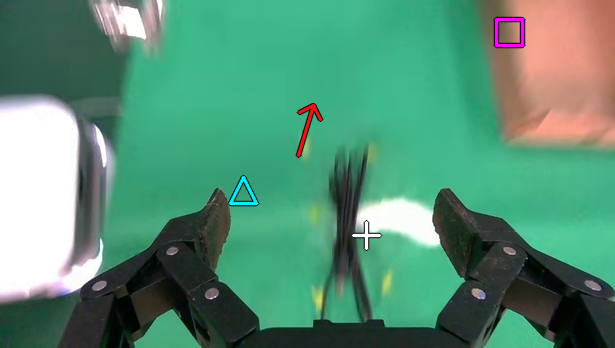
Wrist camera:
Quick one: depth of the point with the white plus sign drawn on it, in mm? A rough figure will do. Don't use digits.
two hundred ninety-three millimetres
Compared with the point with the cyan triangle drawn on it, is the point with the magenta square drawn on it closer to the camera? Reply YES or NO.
NO
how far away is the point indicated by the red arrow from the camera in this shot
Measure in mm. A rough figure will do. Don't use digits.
three hundred twenty-four millimetres
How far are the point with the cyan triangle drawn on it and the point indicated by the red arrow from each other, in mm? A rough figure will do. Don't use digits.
one hundred thirteen millimetres
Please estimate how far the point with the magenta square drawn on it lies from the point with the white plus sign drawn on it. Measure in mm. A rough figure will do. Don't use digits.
two hundred seventy-seven millimetres
